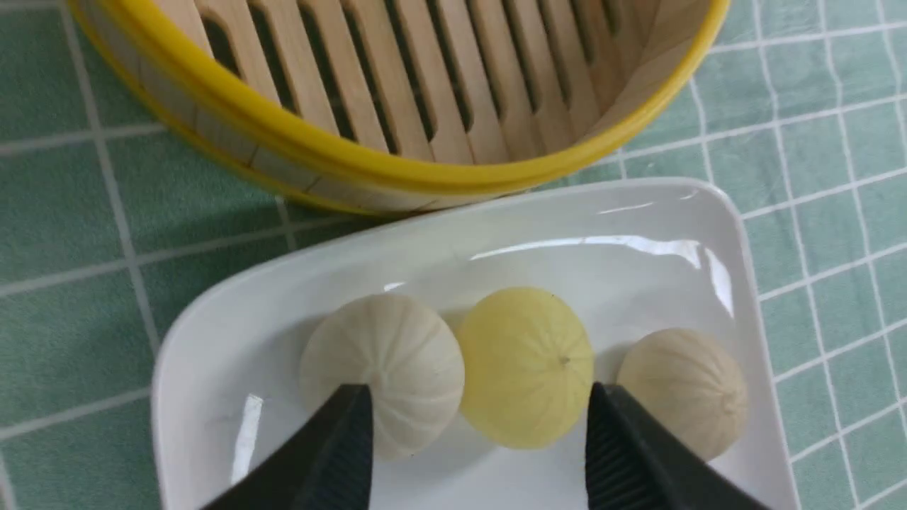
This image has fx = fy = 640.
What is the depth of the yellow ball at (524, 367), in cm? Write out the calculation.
True span ≈ 5.3 cm
Opposite edges: (514, 288), (536, 448)
Apparent span = √((536 − 514)² + (448 − 288)²) = 162 px
Depth = focal length × true span / apparent span = 640 × 5.3 / 162 = 20.9 cm
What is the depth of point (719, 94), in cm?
30.9
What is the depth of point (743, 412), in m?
0.24
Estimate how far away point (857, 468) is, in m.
0.33
